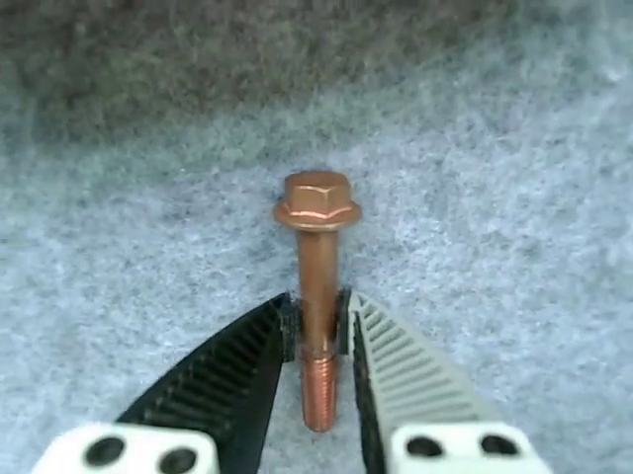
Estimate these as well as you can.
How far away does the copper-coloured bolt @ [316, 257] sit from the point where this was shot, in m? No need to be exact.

0.10 metres

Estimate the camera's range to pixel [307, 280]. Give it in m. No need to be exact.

0.11 metres

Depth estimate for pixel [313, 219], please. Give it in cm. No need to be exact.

9 centimetres

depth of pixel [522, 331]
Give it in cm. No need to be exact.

12 centimetres

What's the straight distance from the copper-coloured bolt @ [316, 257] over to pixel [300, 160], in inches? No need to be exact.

1 inch

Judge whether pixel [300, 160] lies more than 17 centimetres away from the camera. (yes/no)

no

